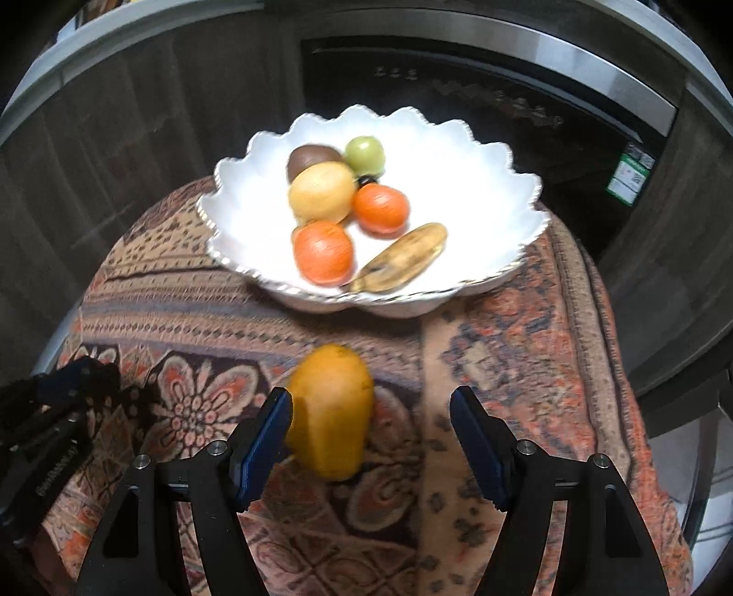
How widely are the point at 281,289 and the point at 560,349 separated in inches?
7.91

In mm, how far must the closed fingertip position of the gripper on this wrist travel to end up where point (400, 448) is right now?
49

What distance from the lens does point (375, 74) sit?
326 millimetres

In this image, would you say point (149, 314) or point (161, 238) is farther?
point (161, 238)

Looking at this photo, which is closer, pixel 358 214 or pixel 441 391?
pixel 441 391

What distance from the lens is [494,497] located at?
0.064 metres

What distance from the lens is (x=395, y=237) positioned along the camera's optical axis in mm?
235

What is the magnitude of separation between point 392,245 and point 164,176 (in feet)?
1.366

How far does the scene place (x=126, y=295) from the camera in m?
0.211

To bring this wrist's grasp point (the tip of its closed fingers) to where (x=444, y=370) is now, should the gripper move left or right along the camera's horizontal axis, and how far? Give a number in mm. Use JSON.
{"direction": "right", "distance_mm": 47}

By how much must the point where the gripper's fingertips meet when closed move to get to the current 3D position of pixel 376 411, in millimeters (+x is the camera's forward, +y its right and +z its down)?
(35, 3, 21)

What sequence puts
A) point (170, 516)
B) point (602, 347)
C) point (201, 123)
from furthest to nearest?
point (201, 123) > point (602, 347) > point (170, 516)

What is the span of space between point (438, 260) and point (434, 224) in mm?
30

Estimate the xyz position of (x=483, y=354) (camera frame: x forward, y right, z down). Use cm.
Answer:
(18.4, 7.9, 2.7)

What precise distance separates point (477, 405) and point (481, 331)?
0.357 feet

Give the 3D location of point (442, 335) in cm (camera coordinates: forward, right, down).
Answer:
(19.2, 5.1, 1.4)

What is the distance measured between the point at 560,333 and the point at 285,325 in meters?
0.215

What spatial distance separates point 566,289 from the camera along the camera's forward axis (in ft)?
0.705

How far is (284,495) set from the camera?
136 mm

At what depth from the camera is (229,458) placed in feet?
0.229

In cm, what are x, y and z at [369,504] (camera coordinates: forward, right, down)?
(13.4, 0.0, 10.6)

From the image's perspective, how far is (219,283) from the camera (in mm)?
220

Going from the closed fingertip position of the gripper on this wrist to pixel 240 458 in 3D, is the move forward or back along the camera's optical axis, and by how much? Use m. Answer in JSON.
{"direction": "back", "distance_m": 0.060}

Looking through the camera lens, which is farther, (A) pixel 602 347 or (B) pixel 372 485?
(A) pixel 602 347

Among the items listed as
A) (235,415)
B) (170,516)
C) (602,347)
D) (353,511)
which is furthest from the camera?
(602,347)

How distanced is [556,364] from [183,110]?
57.6 cm

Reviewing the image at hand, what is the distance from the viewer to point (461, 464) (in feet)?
0.473
